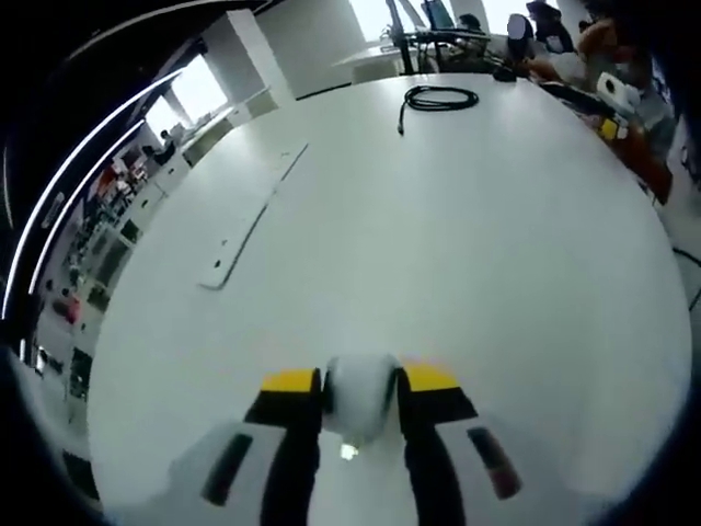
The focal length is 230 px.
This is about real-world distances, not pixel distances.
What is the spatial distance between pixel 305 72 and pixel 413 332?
5.45 meters

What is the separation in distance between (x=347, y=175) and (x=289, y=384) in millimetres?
245

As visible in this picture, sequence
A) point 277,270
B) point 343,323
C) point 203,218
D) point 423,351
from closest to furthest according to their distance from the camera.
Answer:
1. point 423,351
2. point 343,323
3. point 277,270
4. point 203,218

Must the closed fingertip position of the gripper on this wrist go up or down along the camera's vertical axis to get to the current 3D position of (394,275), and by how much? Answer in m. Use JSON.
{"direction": "up", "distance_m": 0.040}

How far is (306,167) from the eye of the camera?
32.0 cm

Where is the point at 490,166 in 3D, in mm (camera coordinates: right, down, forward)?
(153, -108, 213)

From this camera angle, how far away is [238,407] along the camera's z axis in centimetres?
14.8

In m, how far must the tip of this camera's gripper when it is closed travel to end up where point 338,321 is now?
0.05

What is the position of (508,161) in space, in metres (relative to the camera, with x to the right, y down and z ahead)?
(0.181, -0.118, 0.209)

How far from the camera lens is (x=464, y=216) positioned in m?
0.19

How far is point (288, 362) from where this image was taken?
0.530ft

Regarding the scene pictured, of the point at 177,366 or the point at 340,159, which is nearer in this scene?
the point at 177,366

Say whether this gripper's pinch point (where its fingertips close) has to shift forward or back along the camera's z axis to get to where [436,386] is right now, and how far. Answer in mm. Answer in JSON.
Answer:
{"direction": "back", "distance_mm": 45}

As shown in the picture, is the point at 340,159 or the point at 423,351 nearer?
the point at 423,351

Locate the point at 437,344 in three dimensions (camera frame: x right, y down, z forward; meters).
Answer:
(0.054, 0.054, 0.138)

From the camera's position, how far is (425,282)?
0.17 m

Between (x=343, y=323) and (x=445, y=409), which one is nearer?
(x=445, y=409)

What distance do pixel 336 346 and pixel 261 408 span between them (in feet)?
0.31

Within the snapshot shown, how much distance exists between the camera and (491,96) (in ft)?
1.07

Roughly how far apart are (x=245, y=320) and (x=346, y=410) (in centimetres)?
14.8

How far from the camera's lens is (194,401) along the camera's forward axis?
0.521 feet

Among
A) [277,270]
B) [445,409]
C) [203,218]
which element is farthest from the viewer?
[203,218]

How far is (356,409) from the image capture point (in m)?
0.09

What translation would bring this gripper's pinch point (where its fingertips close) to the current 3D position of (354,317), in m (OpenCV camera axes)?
(0.002, -0.009, 0.043)

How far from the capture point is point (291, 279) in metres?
0.20

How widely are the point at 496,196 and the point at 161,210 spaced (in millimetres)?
857

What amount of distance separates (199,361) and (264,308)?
3.96 inches
